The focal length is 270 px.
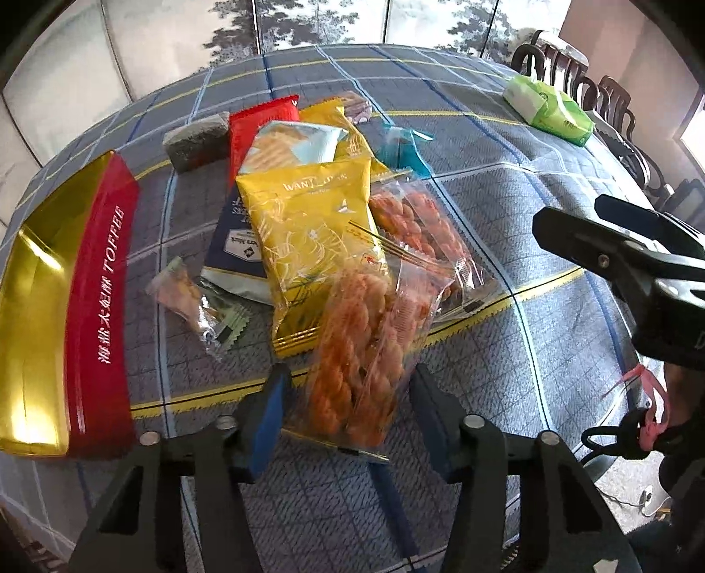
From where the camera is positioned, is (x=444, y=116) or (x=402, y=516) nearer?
(x=402, y=516)

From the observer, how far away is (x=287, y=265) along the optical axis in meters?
0.118

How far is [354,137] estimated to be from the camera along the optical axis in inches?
6.95

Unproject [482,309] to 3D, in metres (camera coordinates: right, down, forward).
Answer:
(0.071, 0.012, 0.137)

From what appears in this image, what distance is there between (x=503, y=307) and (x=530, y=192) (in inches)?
5.14

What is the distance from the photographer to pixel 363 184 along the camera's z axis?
13.3 cm

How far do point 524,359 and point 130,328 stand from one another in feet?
0.780

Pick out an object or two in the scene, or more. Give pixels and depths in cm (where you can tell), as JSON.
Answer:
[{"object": "worktop", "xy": [507, 309], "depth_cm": 13.7}, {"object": "open toffee tin", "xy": [56, 309]}]

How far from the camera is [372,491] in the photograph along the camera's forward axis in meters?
0.097

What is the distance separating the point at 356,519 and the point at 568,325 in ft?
0.576

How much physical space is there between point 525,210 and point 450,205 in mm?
66

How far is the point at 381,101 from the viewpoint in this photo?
252 millimetres

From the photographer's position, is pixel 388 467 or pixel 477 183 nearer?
pixel 388 467

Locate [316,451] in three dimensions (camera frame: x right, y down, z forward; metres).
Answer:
(-0.016, 0.075, 0.107)

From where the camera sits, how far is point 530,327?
0.441 feet

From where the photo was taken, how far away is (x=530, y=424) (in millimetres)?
109

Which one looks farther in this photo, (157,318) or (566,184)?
(566,184)

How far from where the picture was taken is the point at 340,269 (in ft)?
0.387
